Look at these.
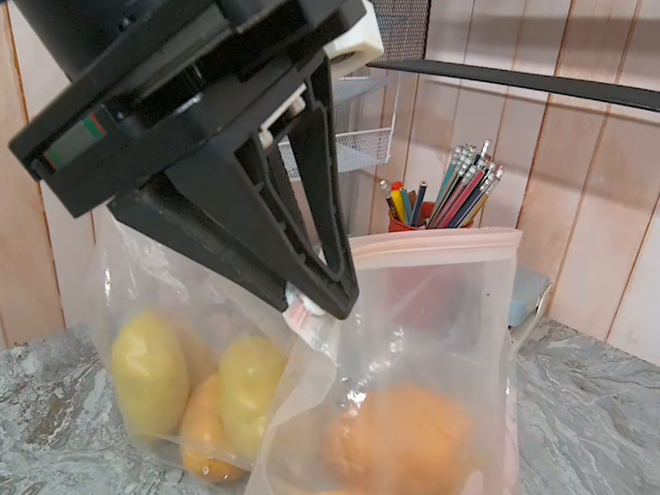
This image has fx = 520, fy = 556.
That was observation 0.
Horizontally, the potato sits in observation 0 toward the left.
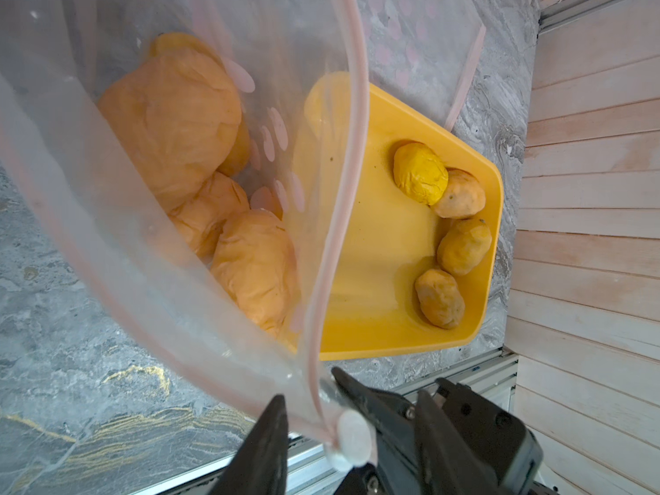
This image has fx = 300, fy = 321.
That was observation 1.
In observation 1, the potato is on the right.
